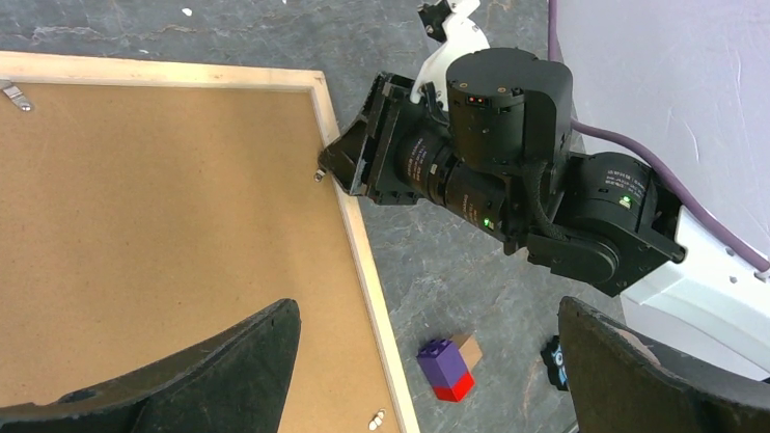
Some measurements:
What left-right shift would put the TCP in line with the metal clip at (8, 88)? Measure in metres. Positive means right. -0.265
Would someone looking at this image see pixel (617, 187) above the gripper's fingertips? yes
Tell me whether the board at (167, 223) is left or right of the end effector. left
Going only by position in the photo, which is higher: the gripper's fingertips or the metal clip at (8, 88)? the metal clip at (8, 88)
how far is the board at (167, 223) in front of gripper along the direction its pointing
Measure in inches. 5.8
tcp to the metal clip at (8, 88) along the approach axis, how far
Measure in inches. 7.1
